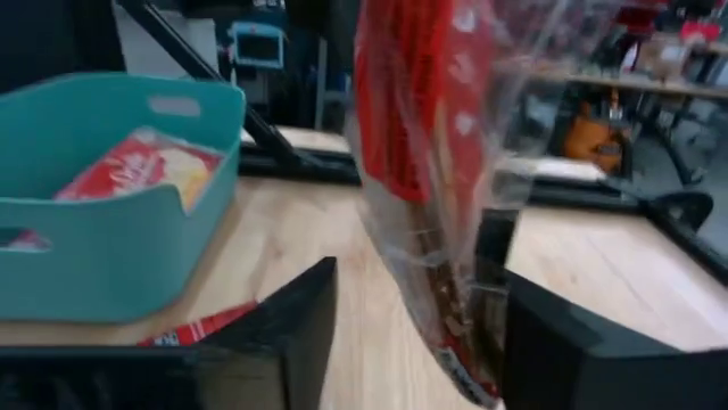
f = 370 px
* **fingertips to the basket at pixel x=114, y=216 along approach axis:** 0.100 m
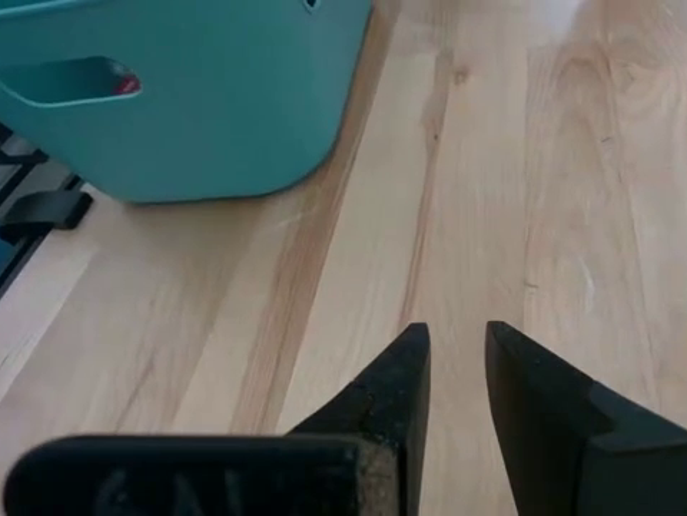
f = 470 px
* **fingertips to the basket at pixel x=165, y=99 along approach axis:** 0.102 m
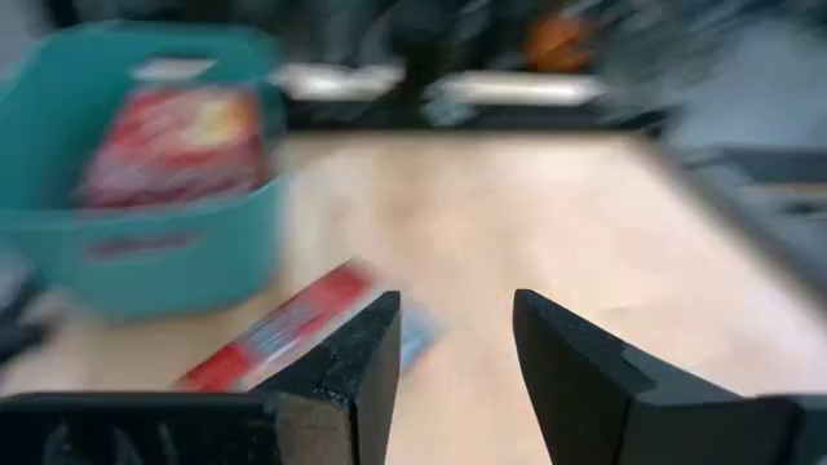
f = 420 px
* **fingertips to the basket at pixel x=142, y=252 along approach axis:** 0.138 m
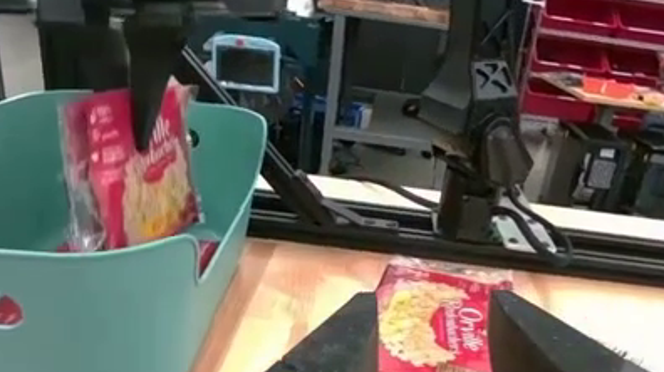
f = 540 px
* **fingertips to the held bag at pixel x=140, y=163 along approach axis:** 0.210 m
